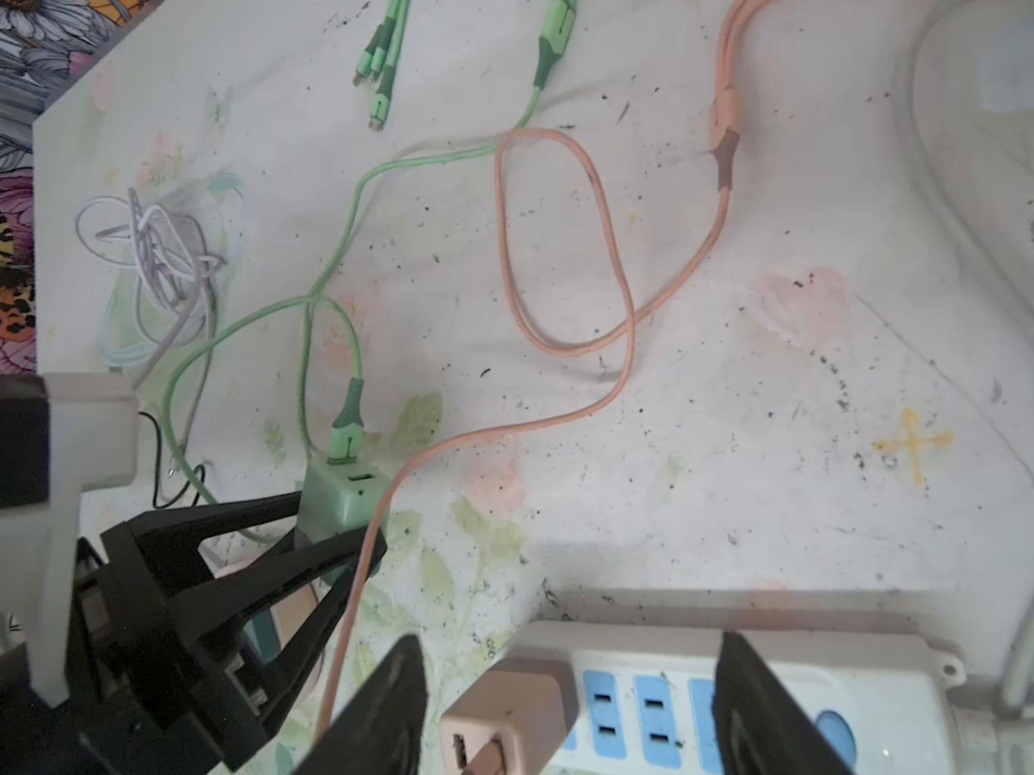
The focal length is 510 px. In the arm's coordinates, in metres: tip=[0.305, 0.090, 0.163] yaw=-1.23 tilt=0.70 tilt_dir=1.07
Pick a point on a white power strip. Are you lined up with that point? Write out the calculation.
White power strip: pixel (881, 684)
Where the gripper would land, going straight down: (733, 502)
Gap right in the picture ≈ 0.054 m
Gap up in the picture ≈ -0.048 m
Picture right, in the arm's axes = (cos(yaw), sin(yaw)) = (cos(-1.23), sin(-1.23)) = (0.334, -0.942)
Picture up, in the arm's axes = (-sin(yaw), cos(yaw)) = (0.942, 0.334)
Move = gap right × picture right + gap up × picture up = 0.054 × (0.334, -0.942) + (-0.048) × (0.942, 0.334) = (-0.027, -0.067) m
Target = tip + move = (0.305, 0.090) + (-0.027, -0.067) = (0.278, 0.023) m
Distance to move = √((-0.027)² + (-0.067)²) = 0.072 m
Lined up (within 0.02 m)? 0.072 ≥ 0.02, so no
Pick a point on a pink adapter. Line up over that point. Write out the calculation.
Pink adapter: pixel (509, 725)
Where the gripper would land, going straight down: (733, 502)
Gap right in the picture ≈ -0.069 m
Gap up in the picture ≈ -0.071 m
Picture right, in the arm's axes = (cos(yaw), sin(yaw)) = (cos(-1.23), sin(-1.23)) = (0.334, -0.942)
Picture up, in the arm's axes = (-sin(yaw), cos(yaw)) = (0.942, 0.334)
Move = gap right × picture right + gap up × picture up = -0.069 × (0.334, -0.942) + (-0.071) × (0.942, 0.334) = (-0.090, 0.041) m
Target = tip + move = (0.305, 0.090) + (-0.090, 0.041) = (0.215, 0.131) m
Distance to move = √((-0.090)² + 0.041²) = 0.099 m
Lined up before the move (within 0.02 m)? 0.099 ≥ 0.02, so no
